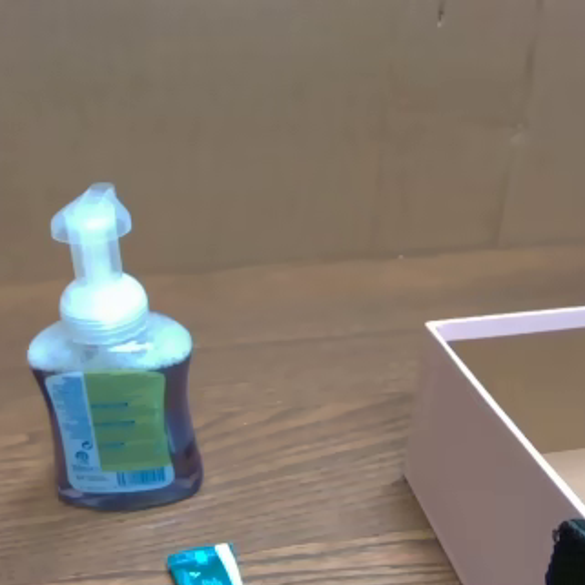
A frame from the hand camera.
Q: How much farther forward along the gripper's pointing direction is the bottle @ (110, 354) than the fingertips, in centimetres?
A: 17.5 centimetres more.
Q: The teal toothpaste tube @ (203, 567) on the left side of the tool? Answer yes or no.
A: Yes.
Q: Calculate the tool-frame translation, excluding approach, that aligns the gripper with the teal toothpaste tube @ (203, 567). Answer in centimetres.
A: The sideways and vertical offset from the gripper's axis to the teal toothpaste tube @ (203, 567) is 2.9 centimetres to the left and 15.7 centimetres down.
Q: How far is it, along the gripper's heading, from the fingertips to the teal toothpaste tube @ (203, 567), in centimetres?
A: The teal toothpaste tube @ (203, 567) is 13.6 centimetres ahead.
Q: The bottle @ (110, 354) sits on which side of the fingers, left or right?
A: Confirmed: left.
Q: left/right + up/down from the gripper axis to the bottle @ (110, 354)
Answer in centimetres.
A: The in-plane displacement from the gripper axis to the bottle @ (110, 354) amounts to 7.3 centimetres to the left and 6.1 centimetres down.
